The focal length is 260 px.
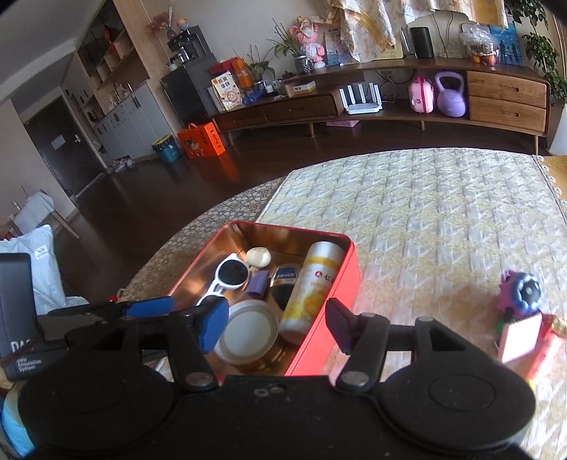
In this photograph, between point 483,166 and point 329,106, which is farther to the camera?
point 329,106

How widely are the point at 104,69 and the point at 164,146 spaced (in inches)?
68.84

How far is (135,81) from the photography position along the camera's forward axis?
2.519 metres

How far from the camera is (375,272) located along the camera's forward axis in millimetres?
295

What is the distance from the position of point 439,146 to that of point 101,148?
5.343m

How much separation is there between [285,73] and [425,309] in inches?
79.43

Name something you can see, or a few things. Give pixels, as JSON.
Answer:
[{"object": "purple flower-shaped plastic toy", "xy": [521, 291]}]

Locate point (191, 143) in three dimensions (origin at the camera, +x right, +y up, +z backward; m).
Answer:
(-0.833, 0.947, -2.320)

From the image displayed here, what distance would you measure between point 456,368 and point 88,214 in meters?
3.806

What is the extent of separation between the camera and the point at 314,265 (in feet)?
0.869

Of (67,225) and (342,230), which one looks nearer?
(342,230)

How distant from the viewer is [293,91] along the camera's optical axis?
159.8 cm

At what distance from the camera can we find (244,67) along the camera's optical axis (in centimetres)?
188.3

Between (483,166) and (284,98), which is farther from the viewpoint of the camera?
(284,98)

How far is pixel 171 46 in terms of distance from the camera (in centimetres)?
189.9

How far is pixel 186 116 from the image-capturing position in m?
2.311

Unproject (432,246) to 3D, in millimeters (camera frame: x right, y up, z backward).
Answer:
(190, -5, -287)

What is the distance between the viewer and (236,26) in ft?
5.356
